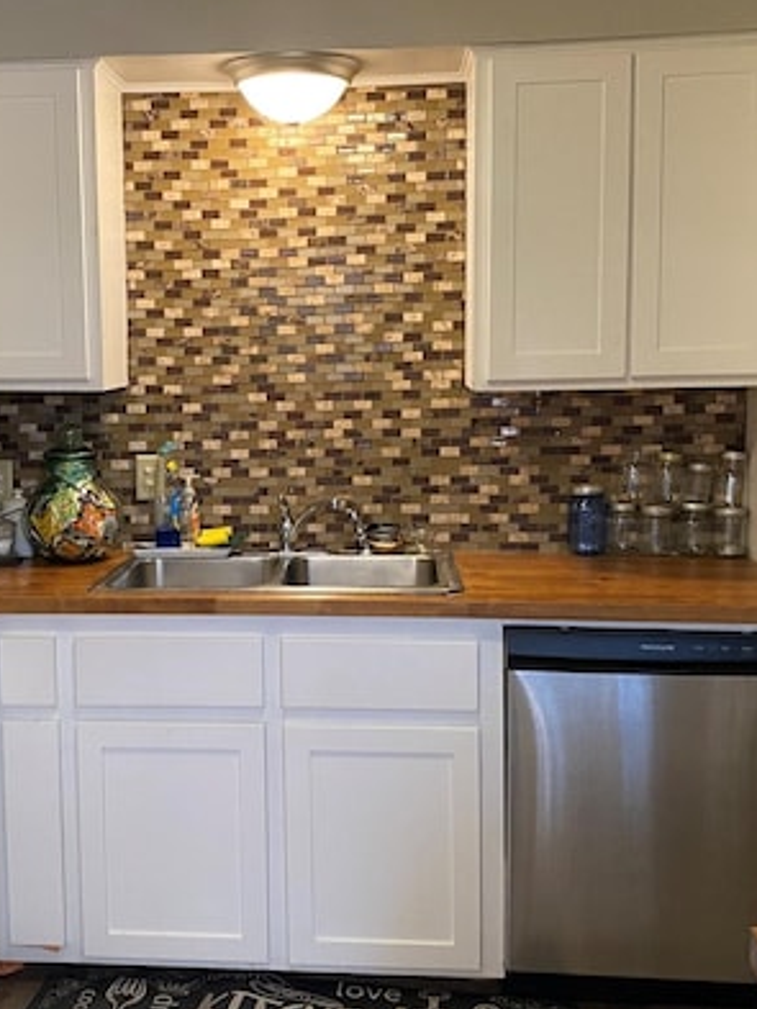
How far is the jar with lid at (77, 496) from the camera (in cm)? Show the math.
Edges: (71, 430), (71, 563)
Physical size ≈ 33.0 cm
Size in pixels = 563 − 430 = 133 px
Focal length ≈ 1200 px
Distance from the camera = focal length × physical size / size in pixels = 1200 × 33.0 / 133 = 297.7 cm
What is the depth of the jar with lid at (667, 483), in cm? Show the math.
Edges: (670, 451), (665, 505)
Physical size ≈ 13.6 cm
Size in pixels = √((670 − 665)² + (505 − 451)²) = 54 px
Distance from the camera = focal length × physical size / size in pixels = 1200 × 13.6 / 54 = 302.2 cm
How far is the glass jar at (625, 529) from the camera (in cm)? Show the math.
Edges: (624, 499), (623, 553)
Physical size ≈ 13.7 cm
Size in pixels = √((624 − 623)² + (553 − 499)²) = 54 px
Distance from the camera = focal length × physical size / size in pixels = 1200 × 13.7 / 54 = 304.4 cm
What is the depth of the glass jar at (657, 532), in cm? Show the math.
Edges: (658, 503), (658, 555)
Physical size ≈ 12.8 cm
Size in pixels = 555 − 503 = 52 px
Distance from the camera = focal length × physical size / size in pixels = 1200 × 12.8 / 52 = 295.4 cm
